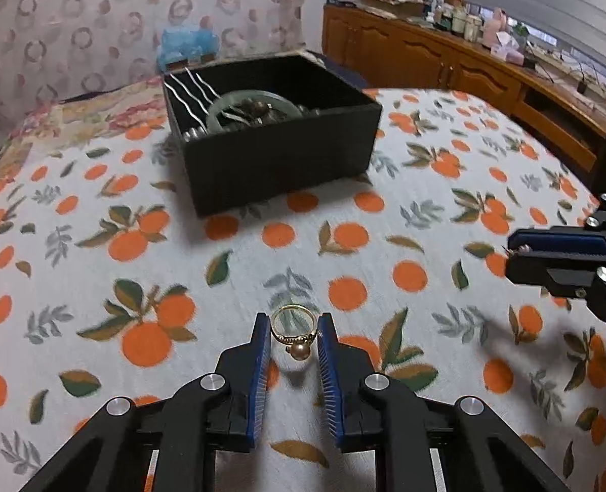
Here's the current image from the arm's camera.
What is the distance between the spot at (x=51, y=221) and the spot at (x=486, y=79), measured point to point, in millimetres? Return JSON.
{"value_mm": 1490}
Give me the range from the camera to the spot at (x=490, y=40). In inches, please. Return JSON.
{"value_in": 42.7}
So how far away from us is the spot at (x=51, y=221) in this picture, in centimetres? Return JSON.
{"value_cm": 17.7}
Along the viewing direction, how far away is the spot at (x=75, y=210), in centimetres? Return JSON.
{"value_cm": 18.5}
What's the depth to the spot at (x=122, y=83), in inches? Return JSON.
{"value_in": 60.5}
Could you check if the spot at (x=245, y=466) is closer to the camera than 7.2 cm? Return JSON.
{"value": false}
